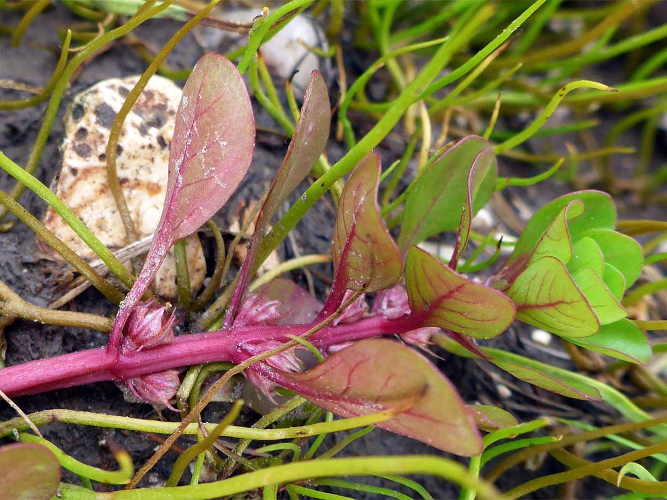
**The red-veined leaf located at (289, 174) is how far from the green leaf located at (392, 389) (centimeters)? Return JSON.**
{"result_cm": 1.2}

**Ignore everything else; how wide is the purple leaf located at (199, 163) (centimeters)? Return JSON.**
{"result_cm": 0.4}

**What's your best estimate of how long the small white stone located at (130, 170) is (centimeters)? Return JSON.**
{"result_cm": 1.3}

